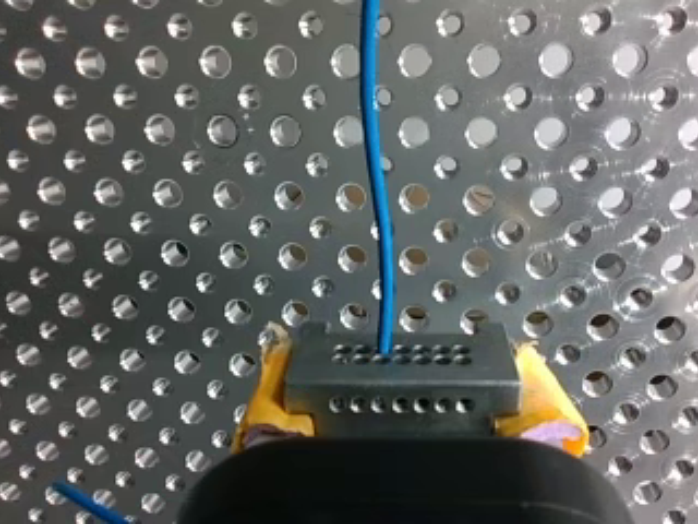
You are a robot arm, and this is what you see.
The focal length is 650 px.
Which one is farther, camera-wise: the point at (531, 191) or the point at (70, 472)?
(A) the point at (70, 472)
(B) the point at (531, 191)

(A)

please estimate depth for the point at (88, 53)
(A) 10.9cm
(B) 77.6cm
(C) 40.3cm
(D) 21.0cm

(D)

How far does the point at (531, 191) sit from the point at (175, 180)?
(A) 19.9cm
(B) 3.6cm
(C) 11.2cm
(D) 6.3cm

(C)

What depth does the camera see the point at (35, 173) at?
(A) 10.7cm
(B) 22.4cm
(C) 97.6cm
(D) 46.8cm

(B)

